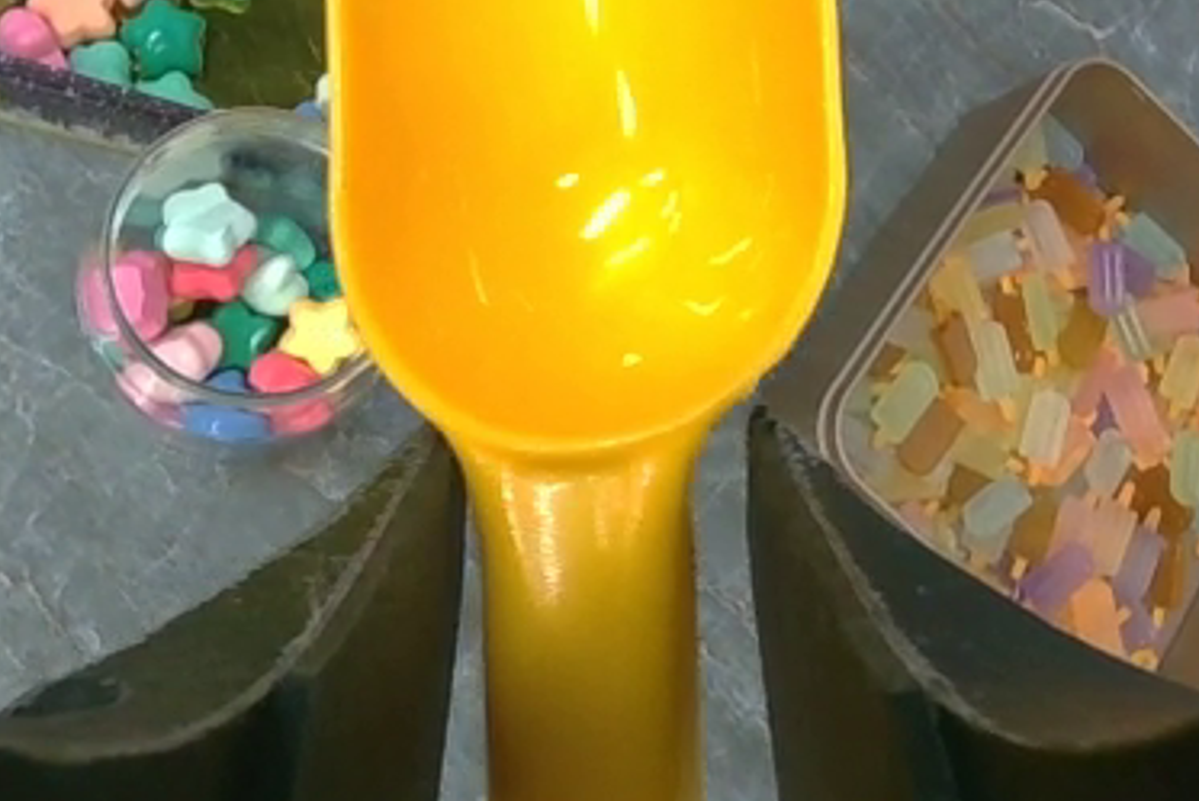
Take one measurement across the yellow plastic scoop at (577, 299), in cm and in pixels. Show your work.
Actual span ≈ 4.8 cm
Opposite edges: (354, 305), (817, 293)
Apparent span = √((817 − 354)² + (305 − 293)²) = 463 px
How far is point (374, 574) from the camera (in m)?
0.100
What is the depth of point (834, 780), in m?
0.097
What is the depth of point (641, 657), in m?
0.123
